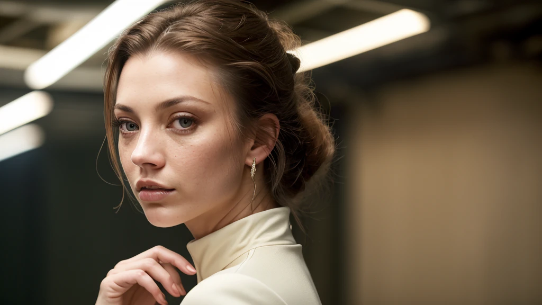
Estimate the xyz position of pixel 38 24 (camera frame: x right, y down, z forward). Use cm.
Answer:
(-105, -58, 236)

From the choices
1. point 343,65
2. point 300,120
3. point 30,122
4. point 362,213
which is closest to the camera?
point 300,120

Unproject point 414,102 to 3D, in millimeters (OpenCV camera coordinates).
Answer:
(1107, -383, 4016)

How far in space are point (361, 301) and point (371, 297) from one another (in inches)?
4.1

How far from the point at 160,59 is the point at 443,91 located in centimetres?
330

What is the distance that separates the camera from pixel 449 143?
12.5 feet

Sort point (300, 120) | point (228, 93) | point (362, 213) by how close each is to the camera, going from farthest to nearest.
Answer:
1. point (362, 213)
2. point (300, 120)
3. point (228, 93)

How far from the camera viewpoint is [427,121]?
13.0 feet

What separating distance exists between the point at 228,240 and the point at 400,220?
3.32 meters

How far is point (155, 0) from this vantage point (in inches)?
90.1

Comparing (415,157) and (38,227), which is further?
(415,157)

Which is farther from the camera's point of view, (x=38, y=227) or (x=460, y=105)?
(x=460, y=105)

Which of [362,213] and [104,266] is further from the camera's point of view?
[362,213]

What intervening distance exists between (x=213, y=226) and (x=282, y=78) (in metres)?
0.32

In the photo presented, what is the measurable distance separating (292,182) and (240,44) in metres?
0.32

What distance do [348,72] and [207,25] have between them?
2765 millimetres

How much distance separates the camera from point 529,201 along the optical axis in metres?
3.50

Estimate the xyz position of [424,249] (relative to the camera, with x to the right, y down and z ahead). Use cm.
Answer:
(114, 72, 386)

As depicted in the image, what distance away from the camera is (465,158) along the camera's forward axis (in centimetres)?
373

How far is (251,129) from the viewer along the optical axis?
979 millimetres

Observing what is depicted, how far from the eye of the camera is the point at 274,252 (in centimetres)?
91

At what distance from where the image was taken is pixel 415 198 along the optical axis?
3971mm

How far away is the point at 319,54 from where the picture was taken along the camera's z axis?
3.36 metres
